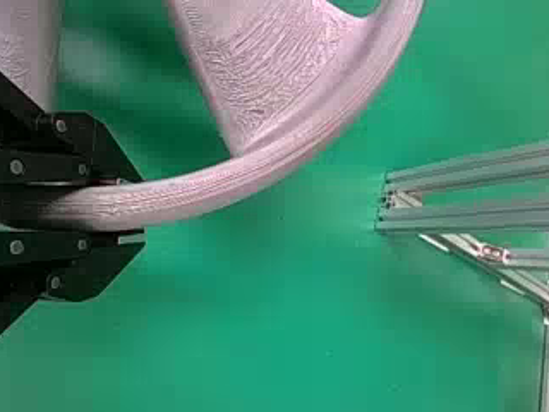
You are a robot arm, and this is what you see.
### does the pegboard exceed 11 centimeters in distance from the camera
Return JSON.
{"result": null}

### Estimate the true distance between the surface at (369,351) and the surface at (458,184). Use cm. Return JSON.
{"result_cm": 17.2}

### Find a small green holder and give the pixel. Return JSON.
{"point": null}

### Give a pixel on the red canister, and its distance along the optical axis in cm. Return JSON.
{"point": null, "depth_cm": null}

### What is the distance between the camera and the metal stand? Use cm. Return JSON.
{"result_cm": 25.0}

